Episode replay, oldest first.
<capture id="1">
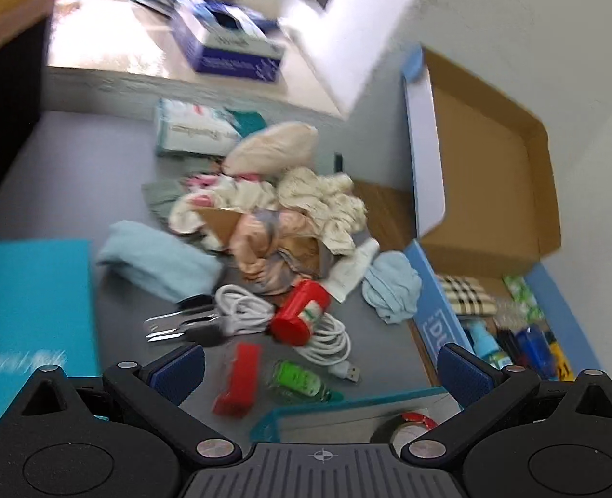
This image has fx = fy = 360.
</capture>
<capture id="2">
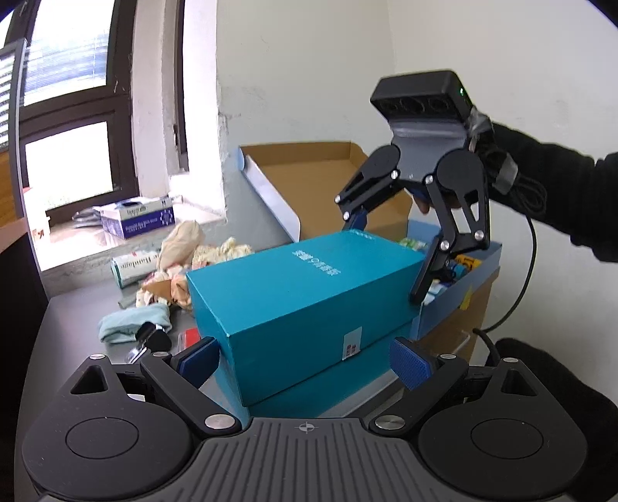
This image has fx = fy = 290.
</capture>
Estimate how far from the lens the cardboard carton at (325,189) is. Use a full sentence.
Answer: The camera sees the cardboard carton at (325,189) at a depth of 61.2 cm.
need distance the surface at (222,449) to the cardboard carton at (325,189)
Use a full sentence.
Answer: The distance separating the surface at (222,449) and the cardboard carton at (325,189) is roughly 60.4 cm.
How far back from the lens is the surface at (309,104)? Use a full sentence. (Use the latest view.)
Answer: In camera coordinates, the surface at (309,104) has a depth of 62.3 cm.
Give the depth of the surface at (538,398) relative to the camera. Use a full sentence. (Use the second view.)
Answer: The surface at (538,398) has a depth from the camera of 5.5 cm.
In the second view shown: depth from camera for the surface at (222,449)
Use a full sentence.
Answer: The surface at (222,449) has a depth from the camera of 4.8 cm.
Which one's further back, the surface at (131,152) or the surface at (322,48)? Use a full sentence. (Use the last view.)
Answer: Comparing how far the surface at (131,152) and the surface at (322,48) are from the camera, the farther is the surface at (131,152).
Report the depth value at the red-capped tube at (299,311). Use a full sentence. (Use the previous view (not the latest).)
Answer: The photo places the red-capped tube at (299,311) at a depth of 24.0 cm.
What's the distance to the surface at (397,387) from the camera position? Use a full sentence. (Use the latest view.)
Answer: The range from the camera to the surface at (397,387) is 24.3 cm.
